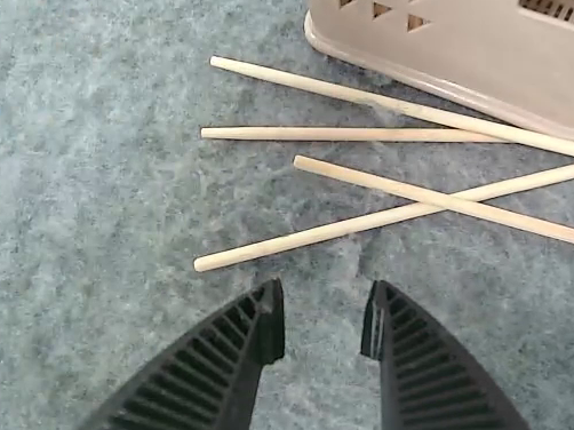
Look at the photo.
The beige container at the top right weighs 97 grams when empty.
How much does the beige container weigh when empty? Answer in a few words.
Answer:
97 grams
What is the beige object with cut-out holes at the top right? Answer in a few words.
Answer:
A plastic basket
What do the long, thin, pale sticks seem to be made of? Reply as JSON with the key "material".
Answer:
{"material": "wood"}
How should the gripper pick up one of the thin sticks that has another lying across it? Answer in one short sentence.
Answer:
Lift the stick on top first, gripping it gently across its narrow width.
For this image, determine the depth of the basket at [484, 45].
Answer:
19.0 cm
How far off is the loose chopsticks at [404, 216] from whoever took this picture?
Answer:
20.7 cm
